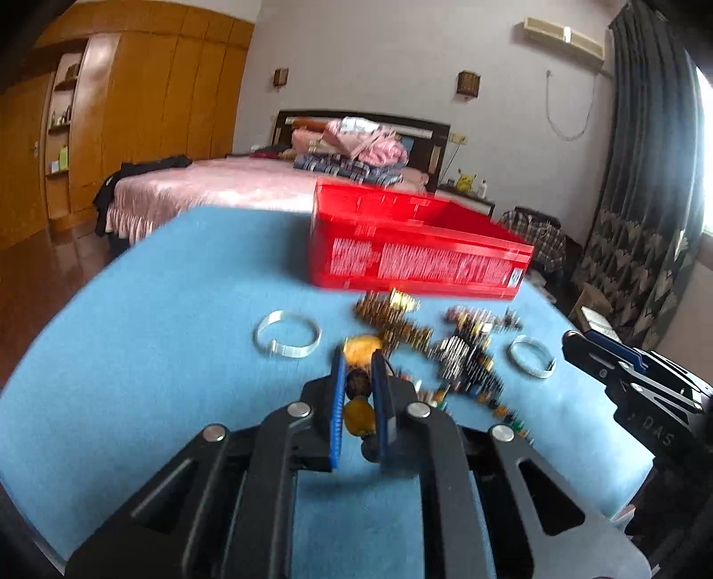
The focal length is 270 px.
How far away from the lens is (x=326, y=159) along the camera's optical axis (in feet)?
4.715

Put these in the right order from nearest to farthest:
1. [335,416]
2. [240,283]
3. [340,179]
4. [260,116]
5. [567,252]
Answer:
[335,416], [240,283], [340,179], [567,252], [260,116]

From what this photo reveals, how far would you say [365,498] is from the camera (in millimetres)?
97

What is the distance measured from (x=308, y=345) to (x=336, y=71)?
311.1 centimetres

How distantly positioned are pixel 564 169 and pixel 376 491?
8.709 feet

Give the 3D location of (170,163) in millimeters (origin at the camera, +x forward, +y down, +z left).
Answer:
(1363, -865, 1253)

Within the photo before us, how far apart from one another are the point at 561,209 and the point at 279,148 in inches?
105.88

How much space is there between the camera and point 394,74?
1997 mm

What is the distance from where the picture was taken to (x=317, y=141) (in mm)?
1430

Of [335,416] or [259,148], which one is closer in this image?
[335,416]

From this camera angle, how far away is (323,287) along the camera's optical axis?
24.9 centimetres

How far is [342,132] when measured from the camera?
1318 mm

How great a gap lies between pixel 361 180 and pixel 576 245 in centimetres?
186.0

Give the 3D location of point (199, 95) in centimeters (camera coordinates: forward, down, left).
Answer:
(225.0, -239.6, 192.5)

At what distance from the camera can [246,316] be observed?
199 millimetres

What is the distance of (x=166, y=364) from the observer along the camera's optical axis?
139mm

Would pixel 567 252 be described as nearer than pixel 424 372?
No
